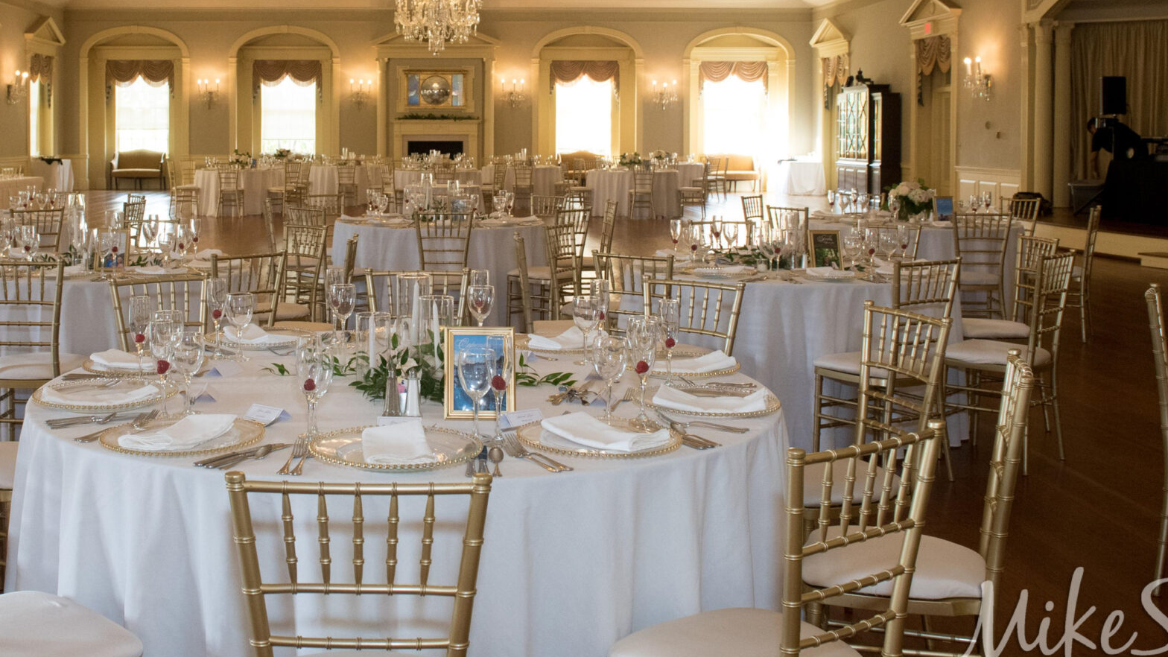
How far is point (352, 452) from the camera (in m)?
2.54
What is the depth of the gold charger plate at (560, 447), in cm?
255.7
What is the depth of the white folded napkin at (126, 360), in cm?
336.7
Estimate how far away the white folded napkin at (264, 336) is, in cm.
365.2
